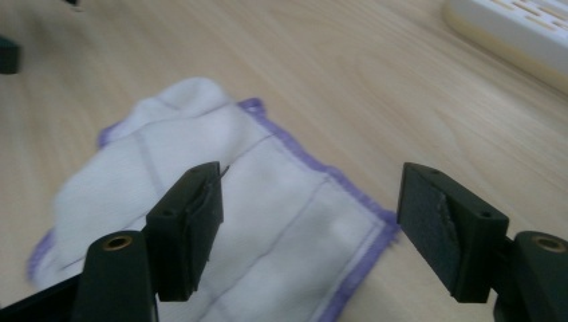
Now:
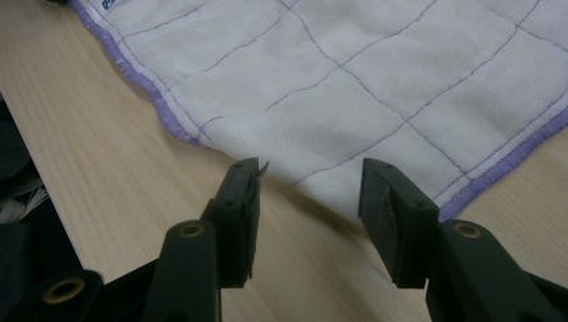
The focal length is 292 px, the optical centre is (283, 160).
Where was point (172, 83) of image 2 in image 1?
hidden
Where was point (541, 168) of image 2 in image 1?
out of view
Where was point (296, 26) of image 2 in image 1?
[311, 206]
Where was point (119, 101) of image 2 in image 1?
hidden
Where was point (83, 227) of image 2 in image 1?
out of view
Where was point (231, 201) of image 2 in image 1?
on the gripper
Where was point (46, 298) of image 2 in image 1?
on the gripper
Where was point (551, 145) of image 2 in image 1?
out of view
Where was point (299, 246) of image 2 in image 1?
out of view
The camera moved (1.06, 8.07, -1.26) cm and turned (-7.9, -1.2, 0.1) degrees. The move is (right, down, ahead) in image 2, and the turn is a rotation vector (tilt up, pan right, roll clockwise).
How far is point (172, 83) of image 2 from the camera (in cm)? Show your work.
Match in image 1: hidden, so can't triangulate
Depth by eye ~ 15.5 cm
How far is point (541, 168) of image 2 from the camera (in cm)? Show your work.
Match in image 1: out of view, so can't triangulate
Depth by eye ~ 13.0 cm
